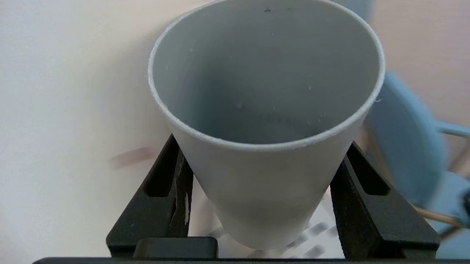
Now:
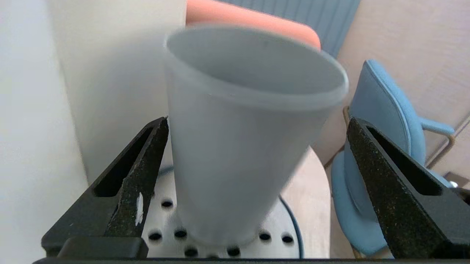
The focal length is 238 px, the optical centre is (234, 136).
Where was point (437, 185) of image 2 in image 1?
on the gripper
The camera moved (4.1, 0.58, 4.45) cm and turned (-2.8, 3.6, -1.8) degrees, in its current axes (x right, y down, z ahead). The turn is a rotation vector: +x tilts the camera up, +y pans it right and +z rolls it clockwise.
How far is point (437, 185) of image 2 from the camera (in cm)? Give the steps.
Match in image 1: it moves with the camera, so can't triangulate
Depth by eye ≈ 8.2 cm
